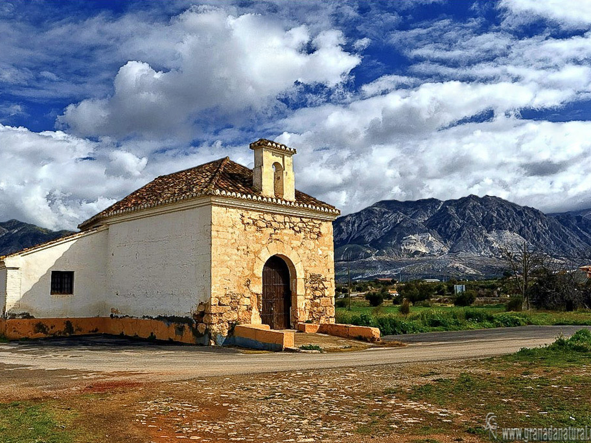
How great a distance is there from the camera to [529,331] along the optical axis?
20876 millimetres

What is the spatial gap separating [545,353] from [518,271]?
1319 inches

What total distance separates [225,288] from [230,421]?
28.5ft

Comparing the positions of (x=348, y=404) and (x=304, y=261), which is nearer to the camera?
(x=348, y=404)

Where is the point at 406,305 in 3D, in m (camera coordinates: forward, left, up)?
(30.70, -6.30, -4.76)

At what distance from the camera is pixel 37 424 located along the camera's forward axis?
19.5 ft

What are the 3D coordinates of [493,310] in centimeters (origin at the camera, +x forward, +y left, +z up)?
(3550, -1293, -582)

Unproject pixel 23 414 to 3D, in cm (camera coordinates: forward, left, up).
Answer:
(640, 328, -232)

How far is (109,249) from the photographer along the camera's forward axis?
735 inches

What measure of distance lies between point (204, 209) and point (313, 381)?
24.5ft

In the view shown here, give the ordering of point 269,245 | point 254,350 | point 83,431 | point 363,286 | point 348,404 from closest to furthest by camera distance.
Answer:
point 83,431
point 348,404
point 254,350
point 269,245
point 363,286

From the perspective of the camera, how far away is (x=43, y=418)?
6.24 metres

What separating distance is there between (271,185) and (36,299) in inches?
333

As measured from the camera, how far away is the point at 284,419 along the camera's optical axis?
6.32 metres

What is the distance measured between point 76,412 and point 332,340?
936 centimetres

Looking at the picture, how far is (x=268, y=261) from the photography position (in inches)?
655

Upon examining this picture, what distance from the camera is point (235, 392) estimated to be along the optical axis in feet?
25.7

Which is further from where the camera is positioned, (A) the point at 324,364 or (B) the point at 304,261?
(B) the point at 304,261

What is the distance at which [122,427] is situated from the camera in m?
5.93

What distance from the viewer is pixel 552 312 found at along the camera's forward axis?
111 feet

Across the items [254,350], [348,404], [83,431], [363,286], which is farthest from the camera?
[363,286]

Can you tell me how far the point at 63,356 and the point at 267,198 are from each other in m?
6.99

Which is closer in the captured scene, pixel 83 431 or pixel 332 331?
pixel 83 431
